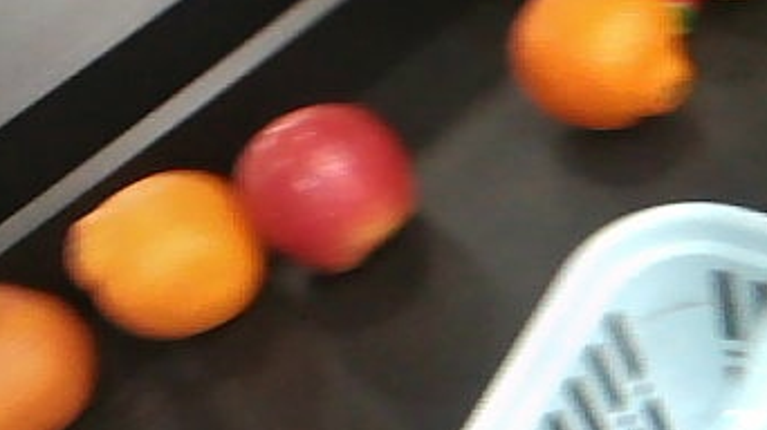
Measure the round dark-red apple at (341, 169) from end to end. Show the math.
Actual size ≈ 9.4 cm
Endpoints: (262, 237), (390, 128)
Apparent size = sqrt((390 - 262)^2 + (237 - 128)^2) = 168 px
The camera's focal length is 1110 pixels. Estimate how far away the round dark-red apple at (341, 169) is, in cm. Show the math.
Depth = focal length * actual size / apparent size = 1110 * 9.4 / 168 = 62.1 cm
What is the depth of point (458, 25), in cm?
75.9
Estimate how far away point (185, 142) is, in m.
0.678
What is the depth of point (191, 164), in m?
0.688
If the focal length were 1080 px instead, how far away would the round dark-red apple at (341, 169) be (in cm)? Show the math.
Depth = focal length * actual size / apparent size = 1080 * 9.4 / 168 = 60.4 cm
